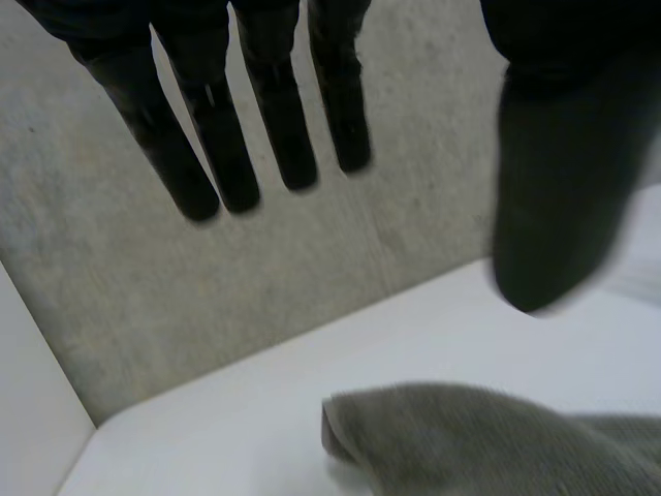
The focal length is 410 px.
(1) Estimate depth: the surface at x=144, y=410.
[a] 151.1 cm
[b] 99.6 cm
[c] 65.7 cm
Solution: c
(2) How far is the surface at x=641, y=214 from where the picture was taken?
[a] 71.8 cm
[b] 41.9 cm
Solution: a
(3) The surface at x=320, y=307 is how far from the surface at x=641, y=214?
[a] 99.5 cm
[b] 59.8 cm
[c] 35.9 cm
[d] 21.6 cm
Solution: b
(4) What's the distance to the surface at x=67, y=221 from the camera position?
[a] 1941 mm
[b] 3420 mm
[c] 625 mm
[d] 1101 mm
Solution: c
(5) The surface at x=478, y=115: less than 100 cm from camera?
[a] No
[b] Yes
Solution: b
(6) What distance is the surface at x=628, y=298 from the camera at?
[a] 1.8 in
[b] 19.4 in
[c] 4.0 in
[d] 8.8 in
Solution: b
